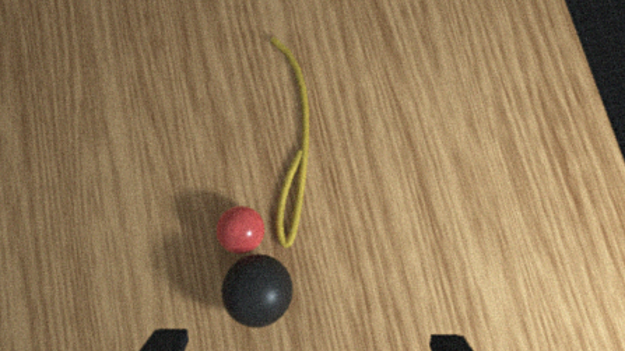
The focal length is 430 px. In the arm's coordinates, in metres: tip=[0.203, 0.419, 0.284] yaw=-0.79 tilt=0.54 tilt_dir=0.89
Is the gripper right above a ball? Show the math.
Ball: at (256, 291)
Going straight down, the gripper lands at: (329, 276)
Error right in the picture ≈ -0.053 m
Error up in the picture ≈ -0.008 m
Picture right, in the arm's axes = (cos(yaw), sin(yaw)) = (cos(-0.79), sin(-0.79)) = (0.704, -0.710)
Picture up, in the arm's axes = (-sin(yaw), cos(yaw)) = (0.710, 0.704)
Move = error right × picture right + error up × picture up = -0.053 × (0.704, -0.710) + (-0.008) × (0.710, 0.704) = (-0.043, 0.032) m
Goal = tip + move = (0.203, 0.419) + (-0.043, 0.032) = (0.160, 0.451) m
Length of the move = √((-0.043)² + 0.032²) = 0.054 m
Lined up (within 0.02 m)? 0.054 ≥ 0.02, so no
